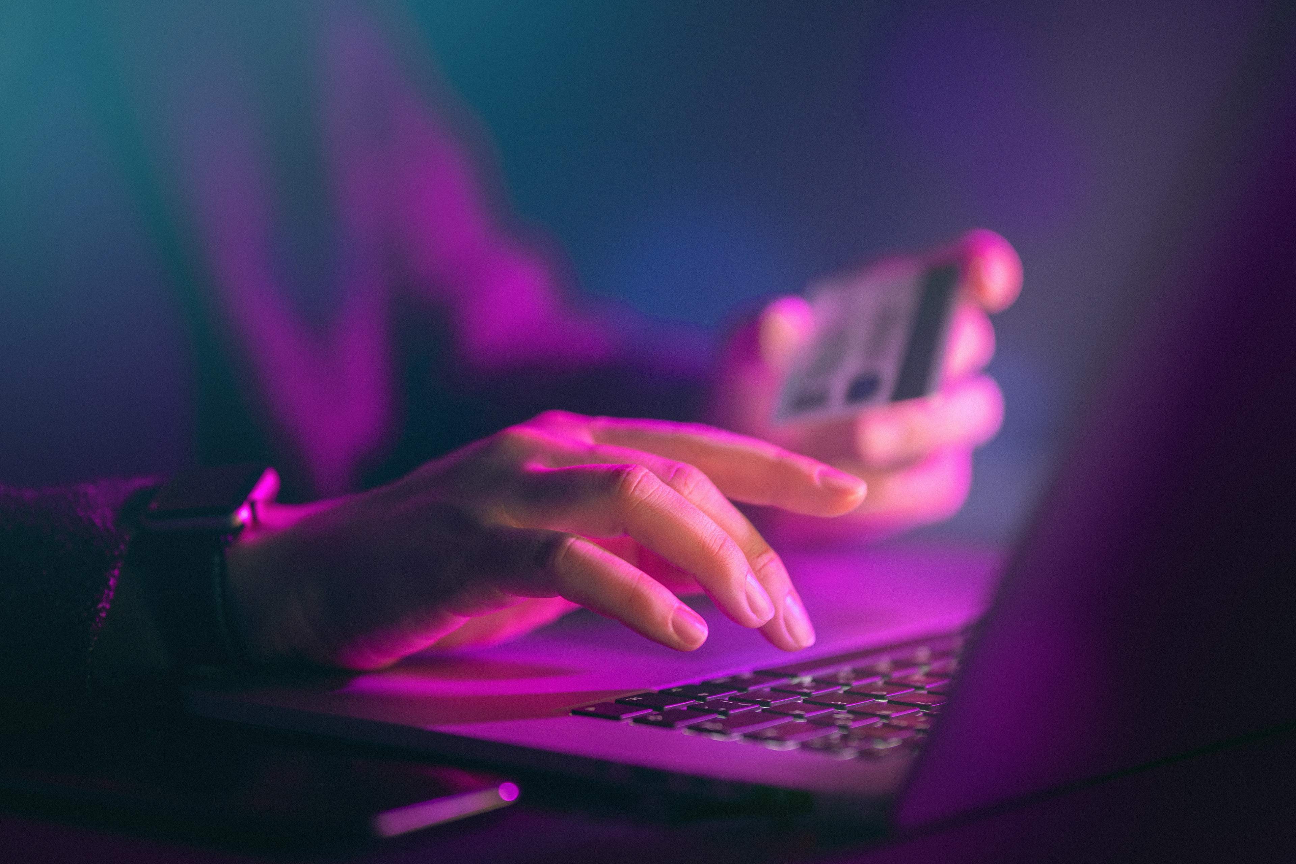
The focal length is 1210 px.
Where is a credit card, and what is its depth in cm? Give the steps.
Pixel: (871, 342)
Endpoints: (775, 419), (958, 273)
Span in pixels = sqrt((958 - 775)**2 + (419 - 273)**2) = 234 px
True span ~ 7.6 cm
Distance = focal length * true span / span in pixels = 1210 * 7.6 / 234 = 39.3 cm
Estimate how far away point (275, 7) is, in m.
0.489
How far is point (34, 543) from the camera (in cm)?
26.5
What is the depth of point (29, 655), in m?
0.258
